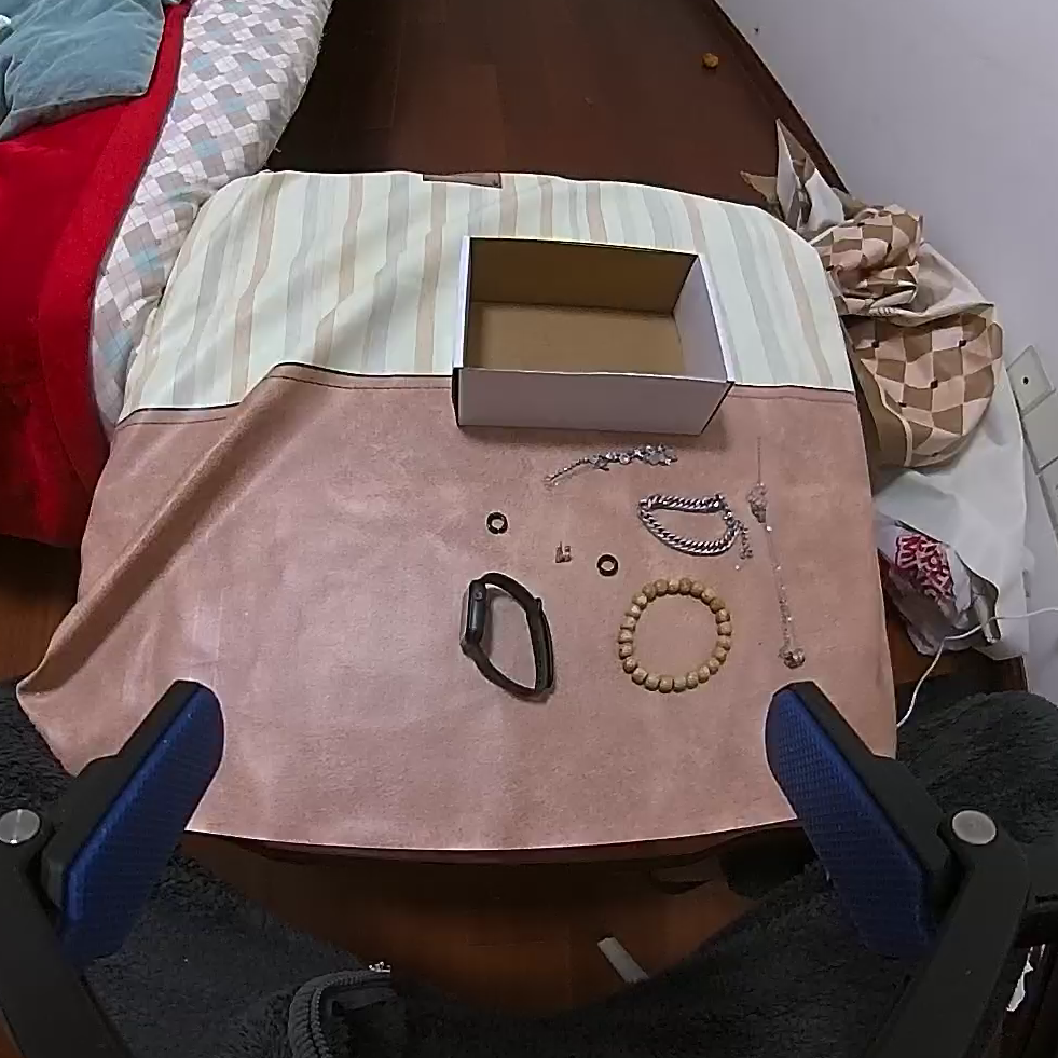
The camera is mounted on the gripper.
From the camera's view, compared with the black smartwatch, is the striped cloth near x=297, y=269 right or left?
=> Left.
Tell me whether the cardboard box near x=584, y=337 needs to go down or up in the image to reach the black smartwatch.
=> Down.
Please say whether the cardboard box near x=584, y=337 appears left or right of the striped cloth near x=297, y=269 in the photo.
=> Right.
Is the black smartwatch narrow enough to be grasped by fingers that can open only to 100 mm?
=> Yes.
